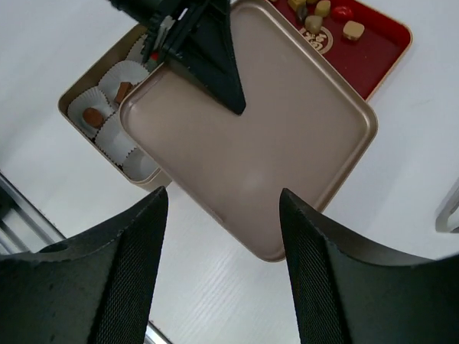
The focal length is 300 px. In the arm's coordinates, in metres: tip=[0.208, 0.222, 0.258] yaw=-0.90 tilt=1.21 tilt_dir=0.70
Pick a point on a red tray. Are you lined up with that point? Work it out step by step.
Red tray: pixel (363, 61)
Where the gripper would land, going straight down: (237, 223)
Offset right in the picture: about 0.178 m
Offset up in the picture: about 0.245 m
Picture right, in the arm's axes = (cos(yaw), sin(yaw)) = (cos(-0.90), sin(-0.90)) = (0.622, -0.783)
Picture up, in the arm's axes = (-sin(yaw), cos(yaw)) = (0.783, 0.622)
Move = offset right * picture right + offset up * picture up = 0.178 * (0.622, -0.783) + 0.245 * (0.783, 0.622) = (0.303, 0.013) m
New position = tip + move = (0.208, 0.222) + (0.303, 0.013) = (0.511, 0.235) m
Distance to move = sqrt(0.303^2 + 0.013^2) = 0.303 m
Lined up (within 0.02 m)? 0.303 >= 0.02, so no
